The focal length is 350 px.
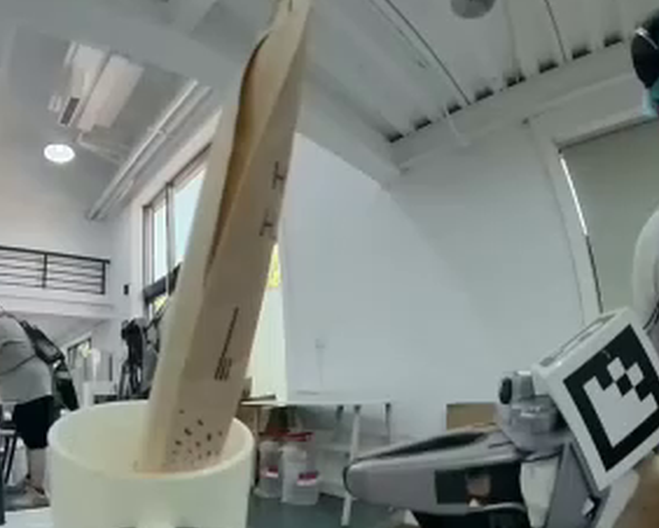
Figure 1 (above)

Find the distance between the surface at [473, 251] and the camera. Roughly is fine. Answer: 2.7 m
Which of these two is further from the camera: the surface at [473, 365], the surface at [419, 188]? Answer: The surface at [419, 188]
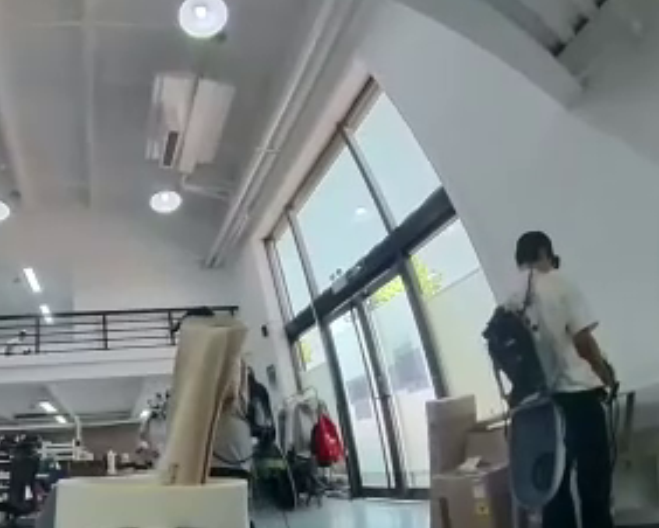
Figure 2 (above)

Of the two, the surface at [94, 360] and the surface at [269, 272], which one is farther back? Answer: The surface at [269, 272]
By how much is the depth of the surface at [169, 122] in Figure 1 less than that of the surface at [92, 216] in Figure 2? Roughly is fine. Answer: 1.1 m
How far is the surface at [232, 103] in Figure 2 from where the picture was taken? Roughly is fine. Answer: 5.5 m
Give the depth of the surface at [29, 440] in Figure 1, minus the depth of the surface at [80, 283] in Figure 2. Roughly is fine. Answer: -4.0 m
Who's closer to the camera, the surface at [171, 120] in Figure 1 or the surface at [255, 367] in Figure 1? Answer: The surface at [255, 367] in Figure 1
